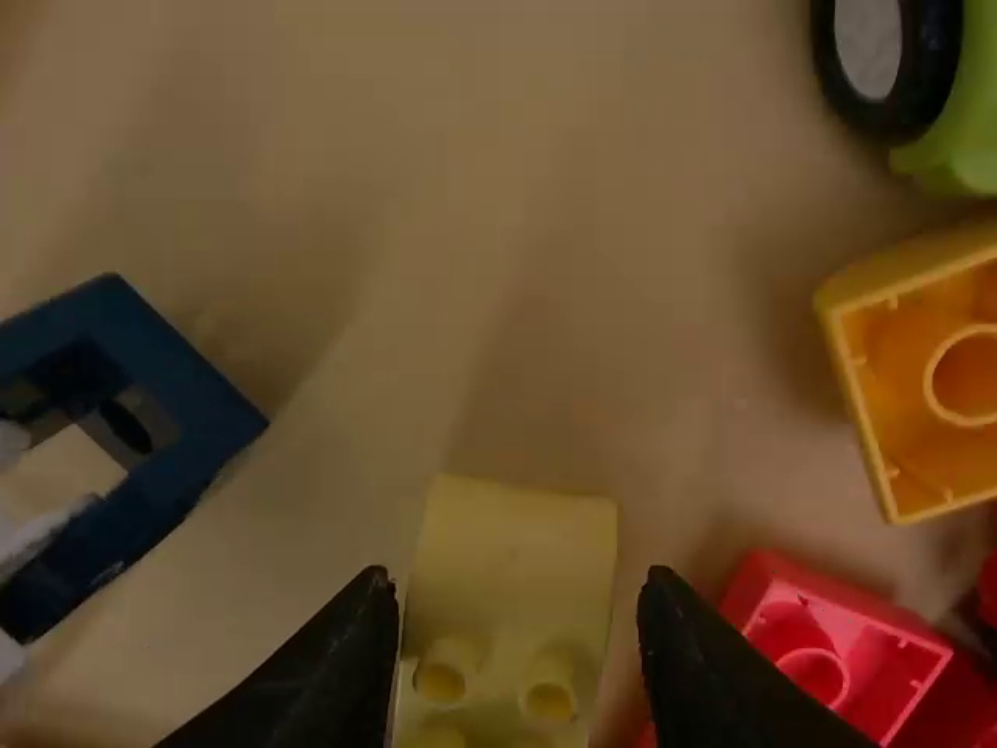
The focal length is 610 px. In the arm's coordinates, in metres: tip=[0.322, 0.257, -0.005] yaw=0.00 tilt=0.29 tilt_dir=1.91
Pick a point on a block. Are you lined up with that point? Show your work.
Block: at (860, 653)
Going straight down, the gripper lands at: (514, 600)
Gap right in the picture ≈ 0.057 m
Gap up in the picture ≈ -0.012 m
Picture right, in the arm's axes = (cos(yaw), sin(yaw)) = (cos(0.00), sin(0.00)) = (1.000, 0.000)
Picture up, in the arm's axes = (-sin(yaw), cos(yaw)) = (0.000, 1.000)
Move = gap right * picture right + gap up * picture up = 0.057 * (1.000, 0.000) + (-0.012) * (0.000, 1.000) = (0.057, -0.012) m
New position = tip + move = (0.322, 0.257) + (0.057, -0.012) = (0.379, 0.245) m
Distance to move = sqrt(0.057^2 + (-0.012)^2) = 0.058 m
Lined up (within 0.02 m)? 0.058 >= 0.02, so no
